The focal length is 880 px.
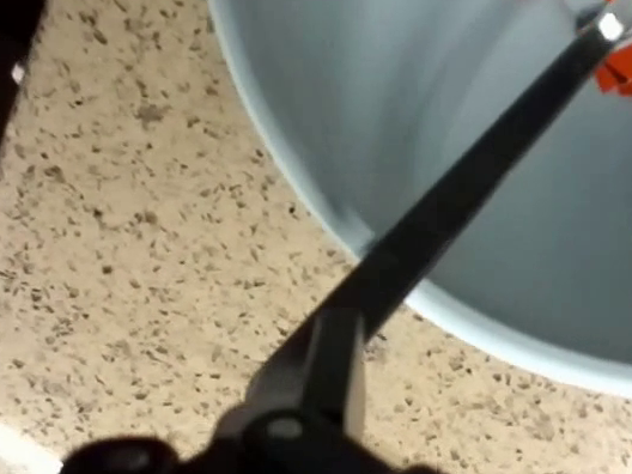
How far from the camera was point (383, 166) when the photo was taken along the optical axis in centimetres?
19.8

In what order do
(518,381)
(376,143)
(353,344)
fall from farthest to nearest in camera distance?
(518,381) > (376,143) > (353,344)

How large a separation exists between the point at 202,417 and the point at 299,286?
65 mm

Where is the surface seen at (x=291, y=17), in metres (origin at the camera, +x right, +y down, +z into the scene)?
(-0.005, -0.045, 0.185)

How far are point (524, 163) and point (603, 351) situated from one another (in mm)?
57

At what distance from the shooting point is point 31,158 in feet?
0.97

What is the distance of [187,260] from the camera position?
0.29 m

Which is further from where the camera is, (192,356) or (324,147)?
(192,356)

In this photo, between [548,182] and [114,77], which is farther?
[114,77]

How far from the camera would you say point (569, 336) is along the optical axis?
173mm

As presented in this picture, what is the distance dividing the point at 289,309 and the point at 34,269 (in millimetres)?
91

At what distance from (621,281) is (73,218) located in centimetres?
18.3

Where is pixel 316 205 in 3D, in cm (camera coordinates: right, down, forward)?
(0.0, -0.6, 17.7)

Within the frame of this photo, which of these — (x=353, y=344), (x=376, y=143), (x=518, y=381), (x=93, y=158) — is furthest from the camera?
(x=93, y=158)

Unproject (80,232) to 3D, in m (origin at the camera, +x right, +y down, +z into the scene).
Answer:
(-0.075, -0.001, 0.300)

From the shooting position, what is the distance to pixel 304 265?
0.905 ft

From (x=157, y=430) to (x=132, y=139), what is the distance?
0.342 feet

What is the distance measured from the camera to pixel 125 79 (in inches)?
10.86

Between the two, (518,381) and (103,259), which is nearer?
(518,381)

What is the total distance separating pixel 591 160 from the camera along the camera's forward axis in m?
0.21

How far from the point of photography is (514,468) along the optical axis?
274 mm

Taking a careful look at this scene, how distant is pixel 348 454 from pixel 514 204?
107 mm

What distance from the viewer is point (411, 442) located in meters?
0.28
